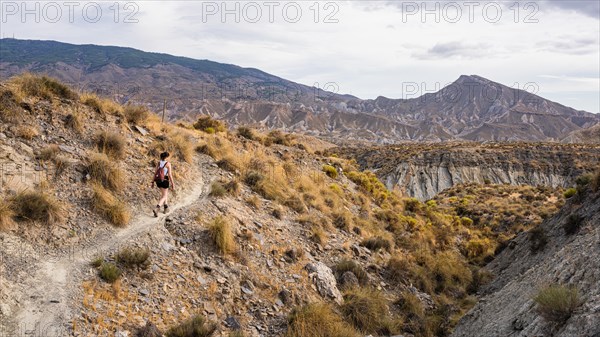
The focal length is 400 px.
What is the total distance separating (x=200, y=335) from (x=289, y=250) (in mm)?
4774

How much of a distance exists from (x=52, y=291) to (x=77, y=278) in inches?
20.7

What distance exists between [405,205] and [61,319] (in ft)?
70.9

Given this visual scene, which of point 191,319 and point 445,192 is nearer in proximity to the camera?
point 191,319

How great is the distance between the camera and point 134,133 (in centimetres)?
1425

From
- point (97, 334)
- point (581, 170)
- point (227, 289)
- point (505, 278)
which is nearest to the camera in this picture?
point (97, 334)

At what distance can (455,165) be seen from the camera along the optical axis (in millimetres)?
68875

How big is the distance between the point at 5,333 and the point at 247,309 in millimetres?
4420

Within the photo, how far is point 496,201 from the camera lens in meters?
33.3

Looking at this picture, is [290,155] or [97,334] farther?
[290,155]

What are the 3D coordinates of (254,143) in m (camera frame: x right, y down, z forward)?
(-2.35, -1.29, 20.88)

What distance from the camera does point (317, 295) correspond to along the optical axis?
10.4 metres

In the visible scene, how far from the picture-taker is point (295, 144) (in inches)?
1014

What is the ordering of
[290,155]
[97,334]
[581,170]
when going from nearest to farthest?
[97,334] < [290,155] < [581,170]

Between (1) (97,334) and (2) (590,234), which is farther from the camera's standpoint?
(2) (590,234)

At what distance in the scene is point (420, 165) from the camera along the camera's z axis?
223ft

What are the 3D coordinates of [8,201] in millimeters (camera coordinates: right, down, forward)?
(-5981, 677, 8305)

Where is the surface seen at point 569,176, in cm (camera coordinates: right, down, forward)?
(4205, 125, 6316)

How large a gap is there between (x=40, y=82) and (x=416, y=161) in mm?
62376

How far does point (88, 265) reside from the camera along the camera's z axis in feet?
25.9

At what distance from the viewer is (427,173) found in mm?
67188

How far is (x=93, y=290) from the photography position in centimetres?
733

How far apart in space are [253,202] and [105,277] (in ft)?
20.6
